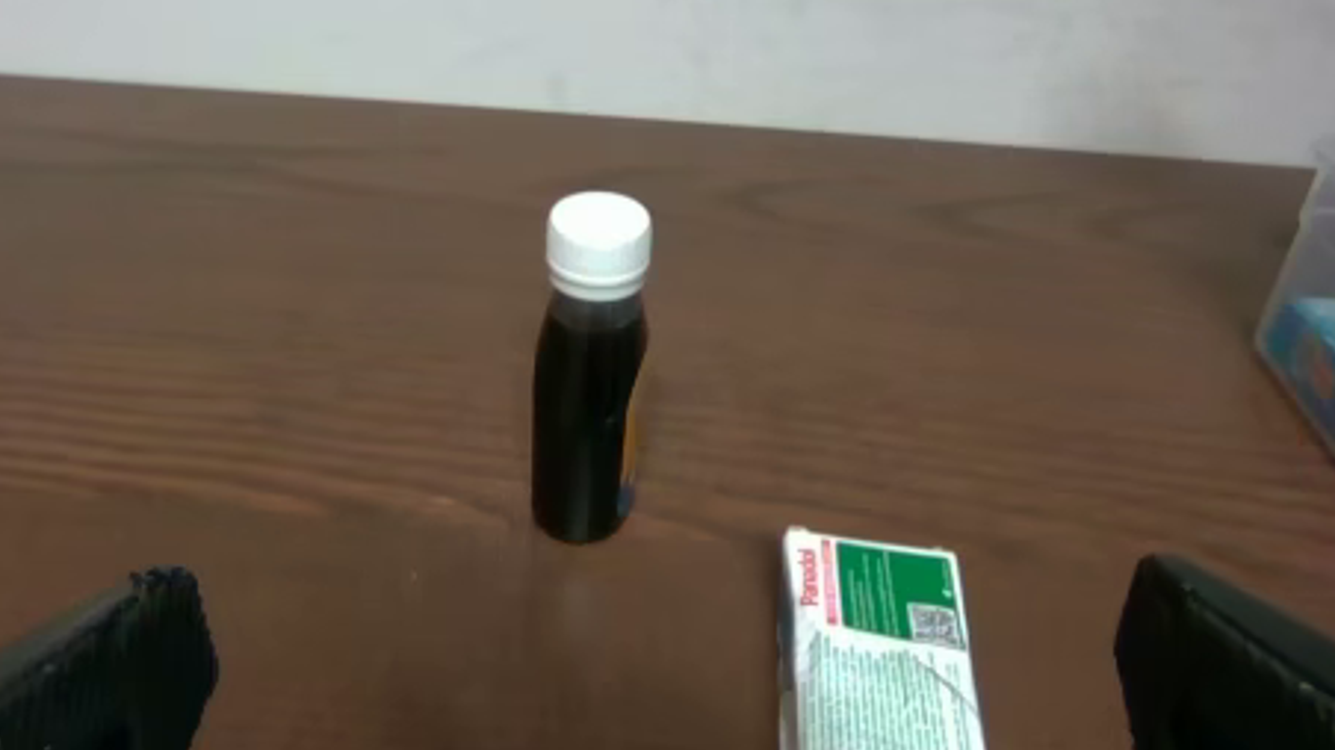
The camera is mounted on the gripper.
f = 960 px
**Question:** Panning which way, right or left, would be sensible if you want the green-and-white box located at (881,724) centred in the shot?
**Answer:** right

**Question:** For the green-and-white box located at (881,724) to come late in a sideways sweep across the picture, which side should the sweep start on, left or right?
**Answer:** left

